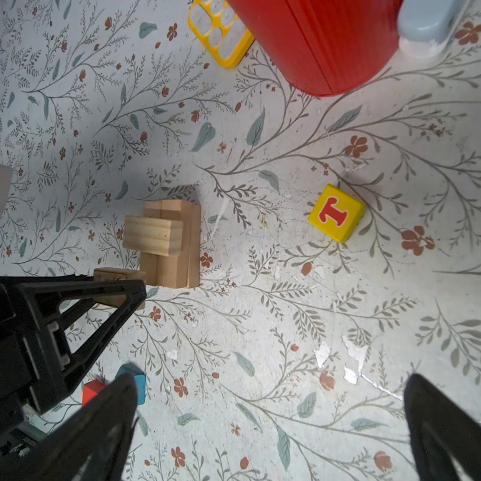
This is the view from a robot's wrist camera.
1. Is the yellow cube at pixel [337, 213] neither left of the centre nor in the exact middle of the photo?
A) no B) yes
B
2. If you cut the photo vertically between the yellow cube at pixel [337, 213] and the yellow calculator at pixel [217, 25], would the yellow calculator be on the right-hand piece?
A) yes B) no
B
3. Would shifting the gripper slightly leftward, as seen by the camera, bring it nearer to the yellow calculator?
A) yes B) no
A
